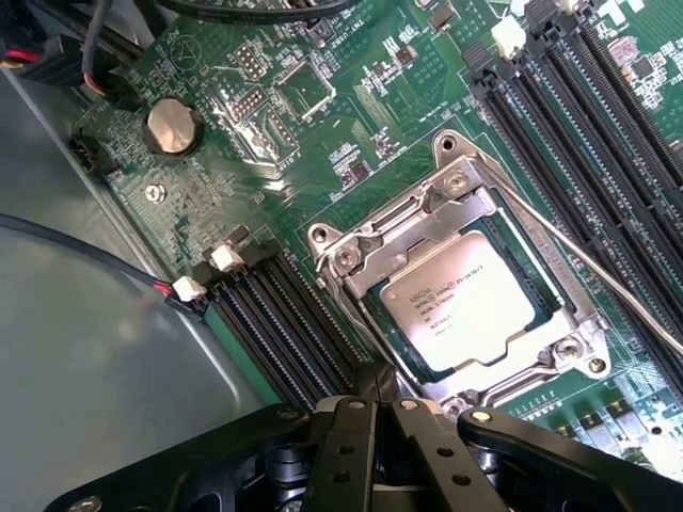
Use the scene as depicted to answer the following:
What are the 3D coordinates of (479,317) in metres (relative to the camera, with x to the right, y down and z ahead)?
(0.048, 0.020, 0.145)

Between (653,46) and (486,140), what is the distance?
55 millimetres

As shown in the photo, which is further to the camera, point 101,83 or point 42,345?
point 101,83

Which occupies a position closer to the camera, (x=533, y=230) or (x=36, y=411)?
(x=36, y=411)

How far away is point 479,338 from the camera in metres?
0.147

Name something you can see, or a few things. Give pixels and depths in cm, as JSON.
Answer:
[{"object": "black linkage bars", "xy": [534, 447], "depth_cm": 8.3}]

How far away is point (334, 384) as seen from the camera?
0.168 m

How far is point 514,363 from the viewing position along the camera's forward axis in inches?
5.78

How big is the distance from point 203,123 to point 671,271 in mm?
171

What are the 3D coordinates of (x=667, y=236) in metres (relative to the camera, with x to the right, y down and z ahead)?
(0.104, -0.008, 0.133)

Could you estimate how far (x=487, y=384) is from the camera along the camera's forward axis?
5.92 inches

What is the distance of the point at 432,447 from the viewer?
8.2 centimetres

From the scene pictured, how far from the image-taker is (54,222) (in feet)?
0.470

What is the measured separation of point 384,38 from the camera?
142 mm

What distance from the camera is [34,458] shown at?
9.8 centimetres

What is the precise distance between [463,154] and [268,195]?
2.86 inches

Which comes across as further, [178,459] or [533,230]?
[533,230]

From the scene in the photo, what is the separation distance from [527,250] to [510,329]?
2.8 cm
